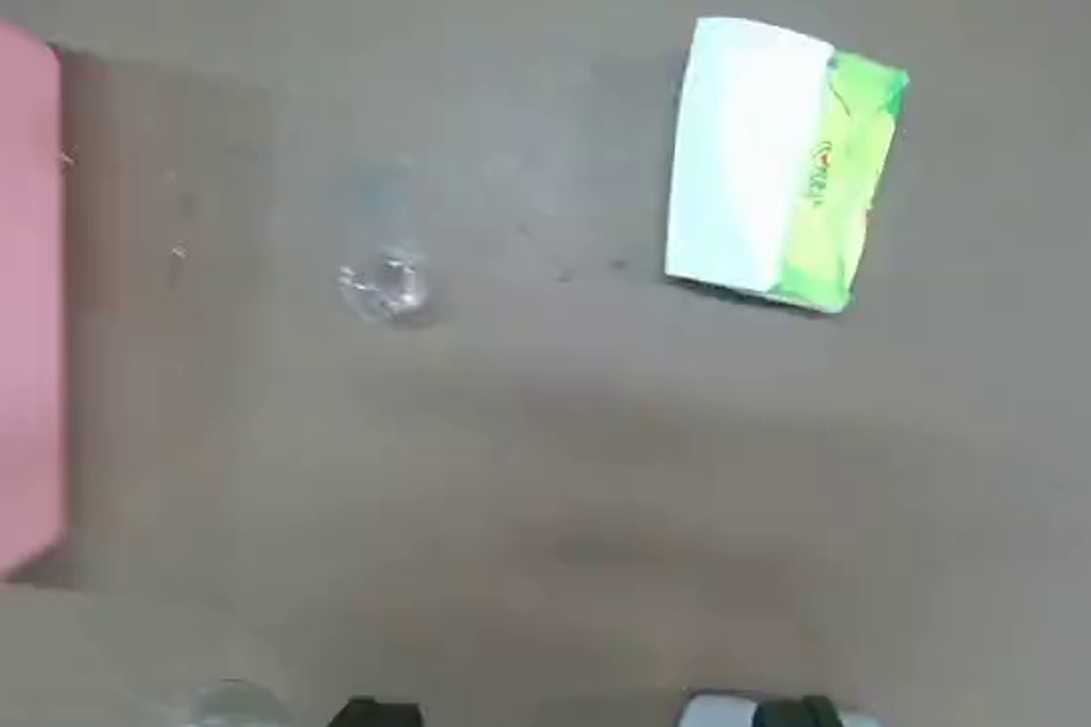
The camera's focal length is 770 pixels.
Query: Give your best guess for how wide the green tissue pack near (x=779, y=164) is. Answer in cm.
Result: About 11.5cm.
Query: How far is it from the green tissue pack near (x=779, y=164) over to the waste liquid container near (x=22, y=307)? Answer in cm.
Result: About 41.8cm.
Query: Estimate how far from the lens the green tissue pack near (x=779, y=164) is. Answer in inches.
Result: About 15.6in.
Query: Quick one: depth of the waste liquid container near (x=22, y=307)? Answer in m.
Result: About 0.420m.
